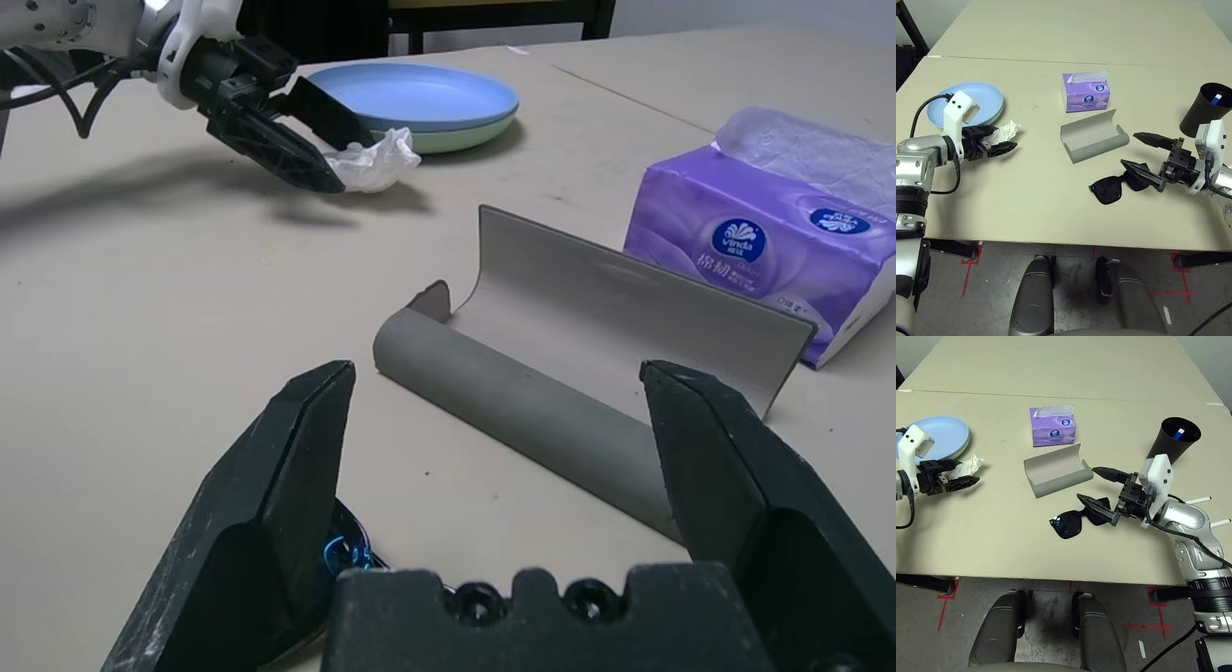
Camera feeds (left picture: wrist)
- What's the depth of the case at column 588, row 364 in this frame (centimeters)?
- 26.4 centimeters
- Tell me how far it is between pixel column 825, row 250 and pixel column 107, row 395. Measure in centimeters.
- 32.4 centimeters
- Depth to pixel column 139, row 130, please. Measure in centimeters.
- 46.8 centimeters
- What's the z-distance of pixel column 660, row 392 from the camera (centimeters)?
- 11.4 centimeters
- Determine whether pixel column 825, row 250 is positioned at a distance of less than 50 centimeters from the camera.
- yes
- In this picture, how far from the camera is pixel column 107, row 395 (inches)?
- 9.2 inches
